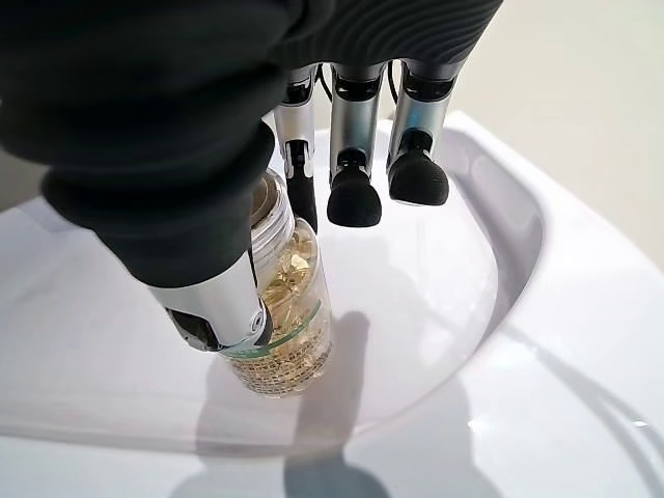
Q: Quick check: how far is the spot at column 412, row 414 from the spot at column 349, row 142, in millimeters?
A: About 104 mm.
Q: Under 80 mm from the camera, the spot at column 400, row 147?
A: No
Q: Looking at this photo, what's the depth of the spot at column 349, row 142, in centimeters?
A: Looks like 12.8 cm.
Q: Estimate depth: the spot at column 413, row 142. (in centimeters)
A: The depth is 12.1 cm.
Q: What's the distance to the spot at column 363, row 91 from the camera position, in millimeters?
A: The camera is 113 mm from the spot at column 363, row 91.
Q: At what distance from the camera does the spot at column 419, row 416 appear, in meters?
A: That's 0.113 m.
